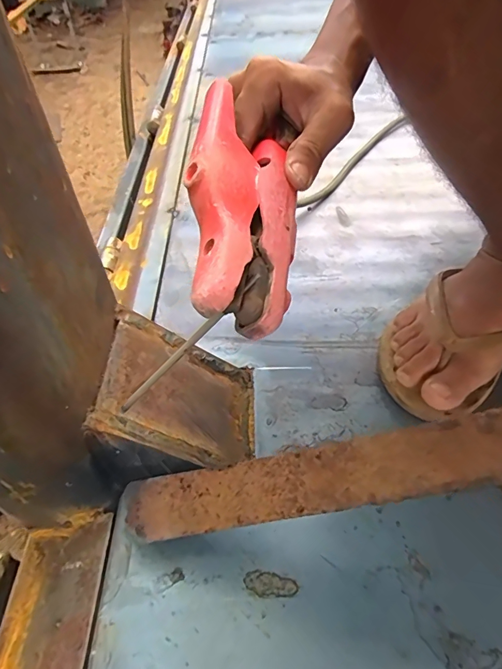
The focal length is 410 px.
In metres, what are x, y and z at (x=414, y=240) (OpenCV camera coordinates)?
(0.205, -0.118, 0.520)

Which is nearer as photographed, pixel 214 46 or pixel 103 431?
pixel 103 431

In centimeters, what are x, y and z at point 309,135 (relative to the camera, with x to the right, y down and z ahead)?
(3.7, -12.7, 26.3)

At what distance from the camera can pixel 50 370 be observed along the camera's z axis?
219mm

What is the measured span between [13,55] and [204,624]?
0.33 meters

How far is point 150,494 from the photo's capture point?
29.1 centimetres

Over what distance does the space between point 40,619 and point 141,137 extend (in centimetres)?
86.3

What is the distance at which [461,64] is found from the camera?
0.19m

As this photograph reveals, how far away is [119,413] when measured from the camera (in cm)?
27.6

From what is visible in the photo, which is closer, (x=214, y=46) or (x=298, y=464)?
(x=298, y=464)

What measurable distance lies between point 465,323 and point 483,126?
177 millimetres

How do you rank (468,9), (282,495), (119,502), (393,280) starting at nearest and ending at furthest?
(468,9) → (282,495) → (119,502) → (393,280)

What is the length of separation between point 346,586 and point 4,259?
27.7 centimetres

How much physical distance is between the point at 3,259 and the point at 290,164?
17.0 centimetres

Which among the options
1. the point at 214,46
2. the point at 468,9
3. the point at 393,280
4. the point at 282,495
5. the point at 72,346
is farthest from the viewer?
the point at 214,46

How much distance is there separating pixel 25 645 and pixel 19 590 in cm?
3.7

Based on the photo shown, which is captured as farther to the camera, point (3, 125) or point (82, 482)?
point (82, 482)

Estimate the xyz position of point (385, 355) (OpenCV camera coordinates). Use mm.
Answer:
(124, 19, 382)

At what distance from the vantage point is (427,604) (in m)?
0.27

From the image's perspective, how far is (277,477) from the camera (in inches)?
8.97

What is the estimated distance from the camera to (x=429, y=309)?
386 mm

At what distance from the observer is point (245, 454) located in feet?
1.12

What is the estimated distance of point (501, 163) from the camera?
0.26 meters
